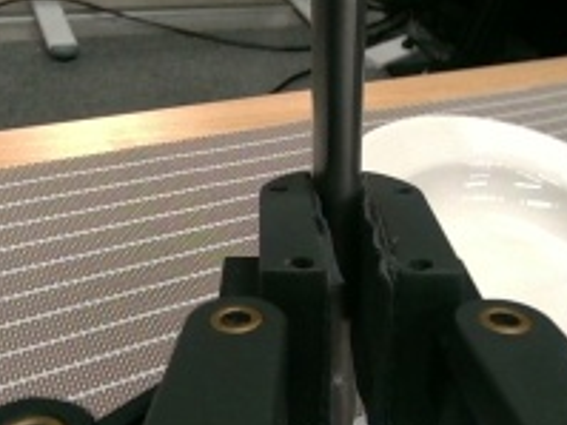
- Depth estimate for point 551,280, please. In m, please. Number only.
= 0.300
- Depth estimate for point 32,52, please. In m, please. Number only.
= 1.506
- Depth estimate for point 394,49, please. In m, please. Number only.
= 1.878
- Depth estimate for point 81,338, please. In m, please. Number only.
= 0.235
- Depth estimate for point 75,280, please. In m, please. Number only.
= 0.253
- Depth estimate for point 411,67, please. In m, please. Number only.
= 1.811
